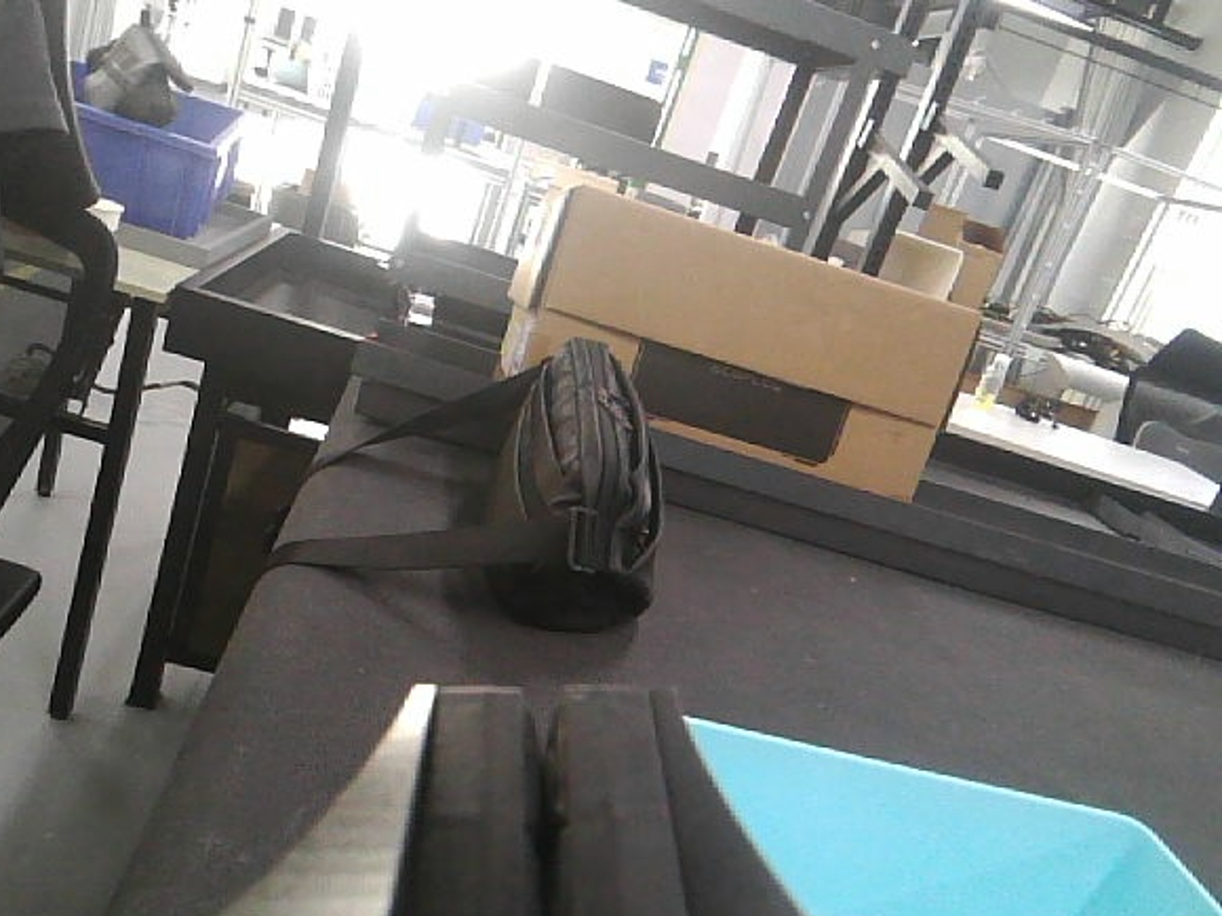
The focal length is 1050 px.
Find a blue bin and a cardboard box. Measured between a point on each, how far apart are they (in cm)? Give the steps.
Blue bin: at (138, 152), depth ≈ 158.5 cm
Cardboard box: at (789, 359), depth ≈ 118.0 cm
Gap across the image ≈ 94.1 cm
Depth gap = 158.5 - 118.0 = 40.5 cm
Total distance = sqrt(gap across the image^2 + depth gap^2) = sqrt(94.1^2 + 40.5^2) = 102.4 cm
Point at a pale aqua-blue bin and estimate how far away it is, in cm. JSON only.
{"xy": [961, 895], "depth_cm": 54.5}
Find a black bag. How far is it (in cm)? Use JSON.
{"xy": [563, 546], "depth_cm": 77.5}
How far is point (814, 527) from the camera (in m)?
1.07
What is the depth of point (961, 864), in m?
0.54
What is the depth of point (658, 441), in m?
1.07
